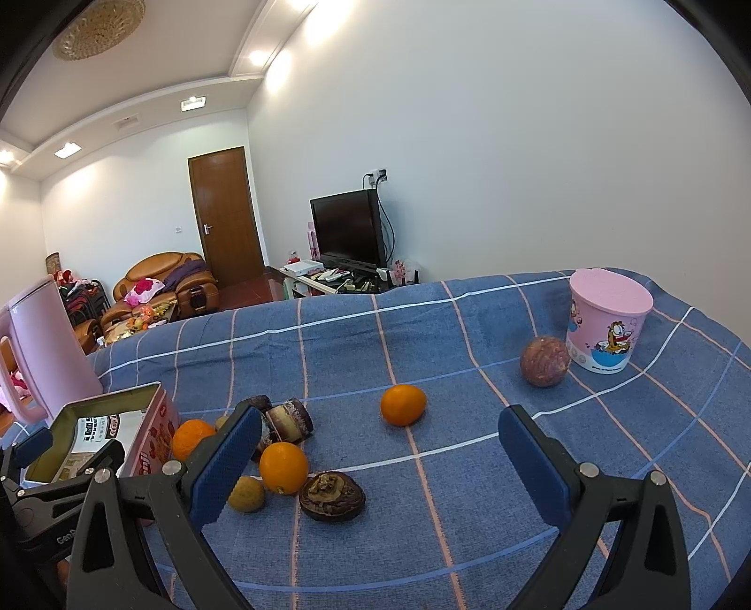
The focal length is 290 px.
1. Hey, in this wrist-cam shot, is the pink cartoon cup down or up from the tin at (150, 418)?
Up.
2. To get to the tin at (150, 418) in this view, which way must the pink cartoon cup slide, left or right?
Left.
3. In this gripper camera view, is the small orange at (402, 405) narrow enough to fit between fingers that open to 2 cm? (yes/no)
No.
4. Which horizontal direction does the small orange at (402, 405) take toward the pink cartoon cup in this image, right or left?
Right.
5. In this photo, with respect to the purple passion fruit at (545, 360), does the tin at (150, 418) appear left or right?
Left.
